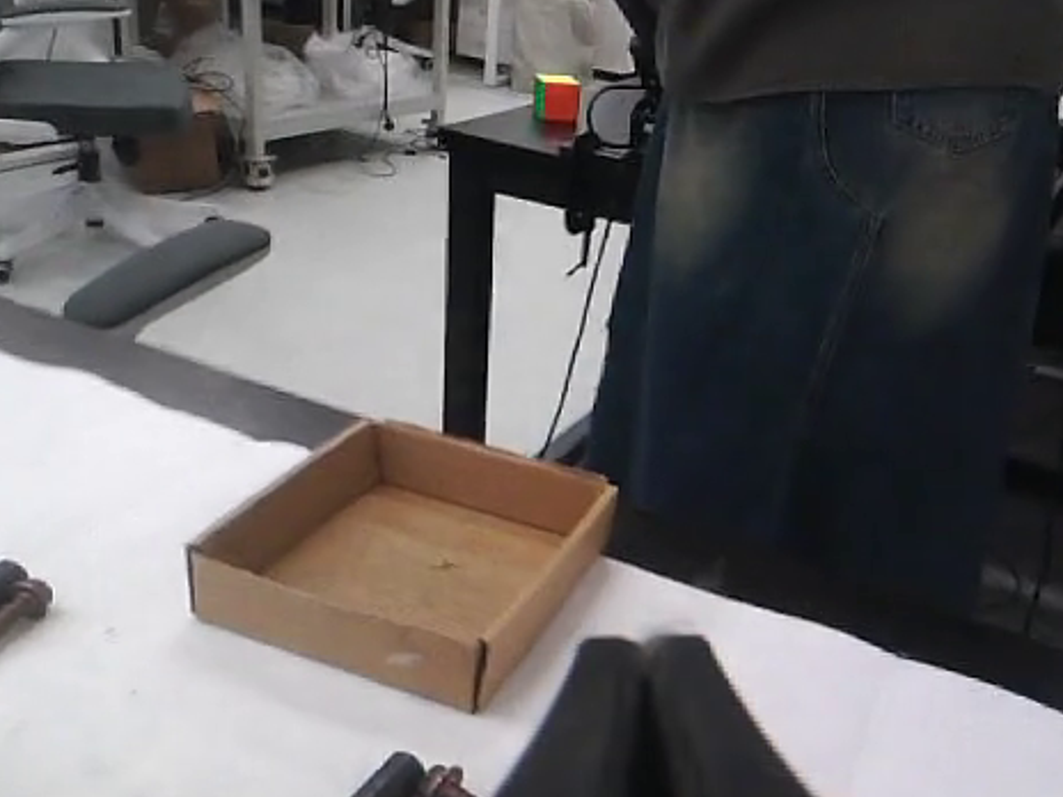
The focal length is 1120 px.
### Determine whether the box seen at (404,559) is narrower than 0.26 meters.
yes

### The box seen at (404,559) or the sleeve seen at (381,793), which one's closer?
the sleeve

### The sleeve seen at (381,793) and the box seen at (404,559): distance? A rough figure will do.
17 centimeters

